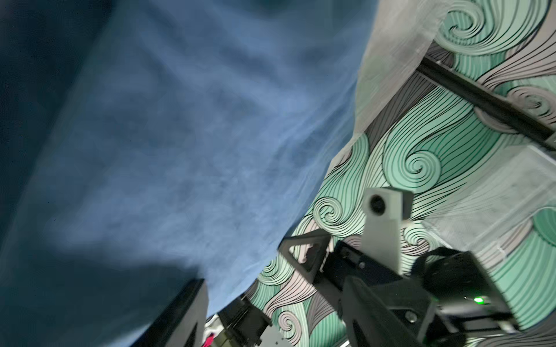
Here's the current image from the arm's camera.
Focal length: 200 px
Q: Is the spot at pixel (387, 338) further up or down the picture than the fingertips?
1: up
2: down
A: 2
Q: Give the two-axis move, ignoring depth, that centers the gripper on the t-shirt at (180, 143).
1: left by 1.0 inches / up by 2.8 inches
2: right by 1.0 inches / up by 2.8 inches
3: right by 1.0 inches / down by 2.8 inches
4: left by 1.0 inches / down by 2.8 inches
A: 1
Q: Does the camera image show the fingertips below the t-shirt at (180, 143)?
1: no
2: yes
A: 2
